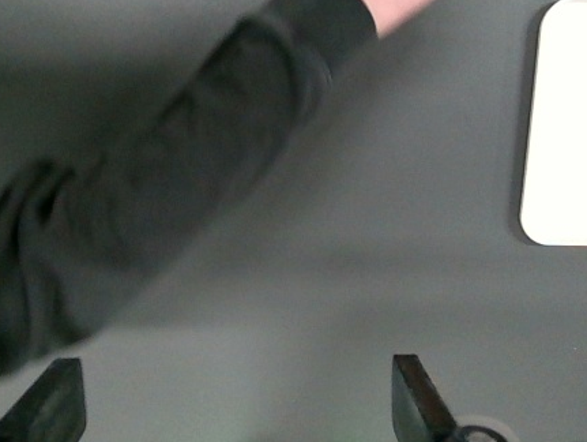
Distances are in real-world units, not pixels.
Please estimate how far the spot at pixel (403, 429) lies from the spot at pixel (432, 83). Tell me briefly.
Around 0.415 meters, point to point.
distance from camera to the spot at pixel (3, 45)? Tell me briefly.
Depth: 0.431 meters.
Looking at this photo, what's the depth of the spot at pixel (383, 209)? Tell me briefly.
Around 0.549 meters.
